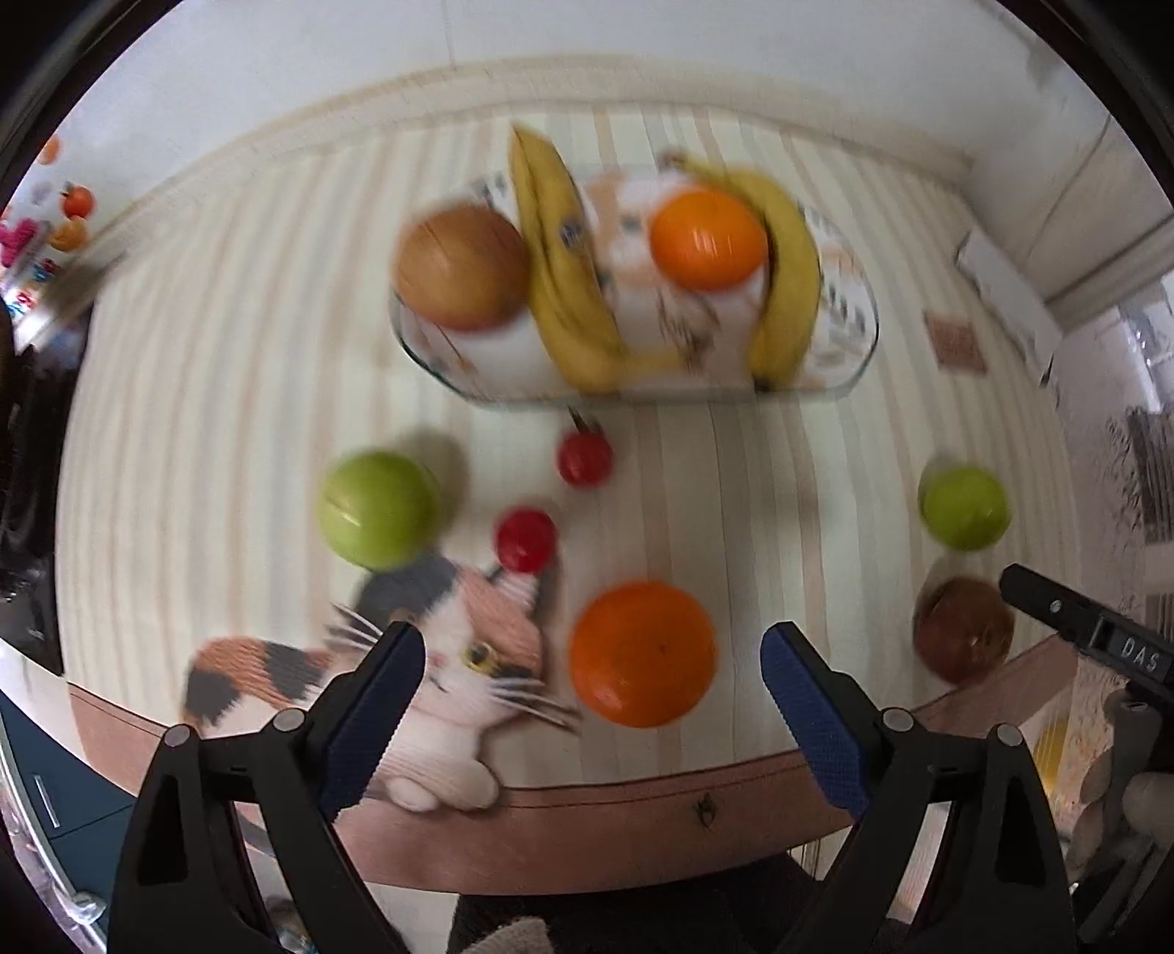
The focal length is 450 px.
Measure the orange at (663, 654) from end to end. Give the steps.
True span ≈ 5.9 cm
Edges: (569, 654), (715, 654)
Apparent span = 715 - 569 = 146 px
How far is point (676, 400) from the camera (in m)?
0.230
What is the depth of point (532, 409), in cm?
22.6
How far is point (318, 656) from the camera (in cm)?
19.8
